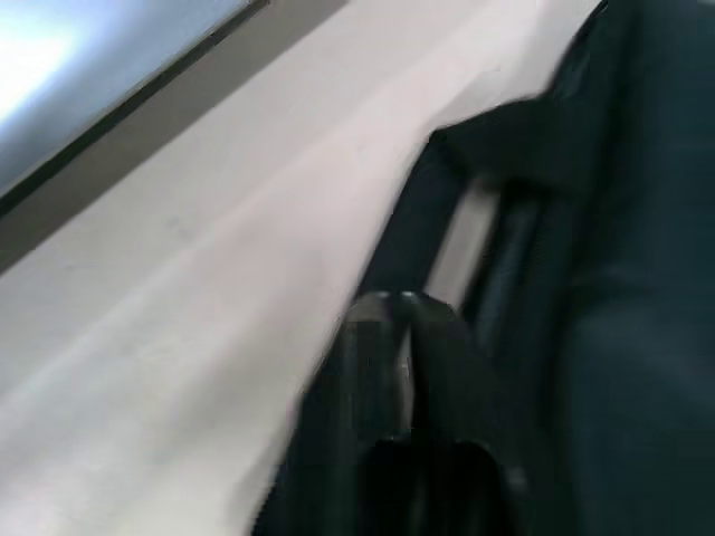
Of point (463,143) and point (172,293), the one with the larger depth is point (463,143).
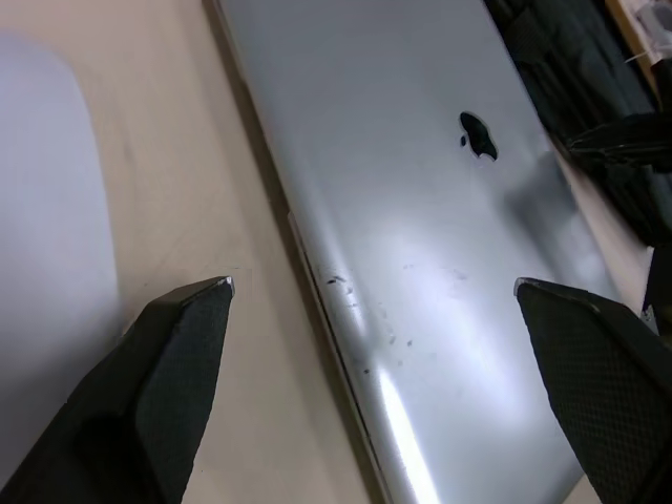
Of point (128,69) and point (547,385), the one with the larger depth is point (128,69).
